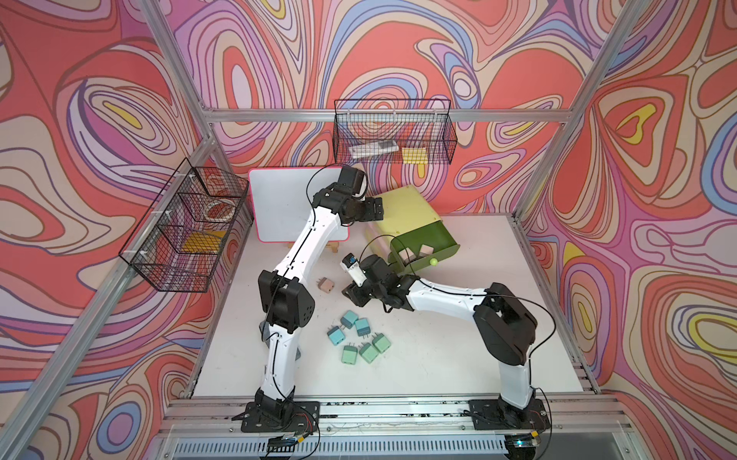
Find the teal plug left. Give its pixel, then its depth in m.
(335, 333), 0.874 m
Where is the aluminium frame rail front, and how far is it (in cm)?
(218, 415), 76.2 cm
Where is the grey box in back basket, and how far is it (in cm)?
(382, 146), 90.1 cm
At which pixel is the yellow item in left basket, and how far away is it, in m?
(195, 242), 0.728 m
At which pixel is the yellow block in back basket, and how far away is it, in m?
(410, 153), 0.923 m
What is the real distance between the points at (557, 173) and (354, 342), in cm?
92.6
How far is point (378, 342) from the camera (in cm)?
85.9
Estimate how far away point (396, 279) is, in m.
0.724
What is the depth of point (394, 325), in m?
0.919
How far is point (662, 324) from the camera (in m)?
0.643
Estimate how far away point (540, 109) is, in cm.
91.2
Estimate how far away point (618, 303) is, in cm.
76.0
